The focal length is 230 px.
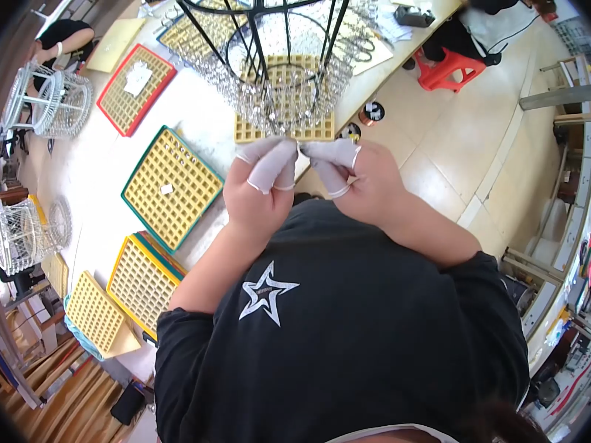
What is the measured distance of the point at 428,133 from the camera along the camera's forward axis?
1.24m

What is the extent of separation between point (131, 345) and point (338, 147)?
3.218 feet

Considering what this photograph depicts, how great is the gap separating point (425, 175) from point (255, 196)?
4.699ft

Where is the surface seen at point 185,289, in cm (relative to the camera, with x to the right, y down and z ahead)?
(-15.5, 9.4, 28.2)

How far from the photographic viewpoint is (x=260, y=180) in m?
0.18

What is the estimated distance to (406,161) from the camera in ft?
4.17

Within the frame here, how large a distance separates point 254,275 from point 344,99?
1.689ft

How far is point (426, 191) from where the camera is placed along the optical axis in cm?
130.4

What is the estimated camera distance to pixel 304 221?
354mm

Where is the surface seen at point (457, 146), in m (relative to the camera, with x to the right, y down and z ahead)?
(1.144, -0.535, 1.246)

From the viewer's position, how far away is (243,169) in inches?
7.61

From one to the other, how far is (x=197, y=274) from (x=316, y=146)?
0.22 metres

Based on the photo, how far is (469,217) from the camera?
131.7cm

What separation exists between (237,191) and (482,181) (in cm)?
188.2

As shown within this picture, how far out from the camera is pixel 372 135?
1.29 metres

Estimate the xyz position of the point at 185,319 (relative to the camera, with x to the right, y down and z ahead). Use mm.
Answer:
(-143, 127, 250)

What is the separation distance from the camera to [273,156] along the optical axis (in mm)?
183

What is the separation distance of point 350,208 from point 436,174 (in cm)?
142.5
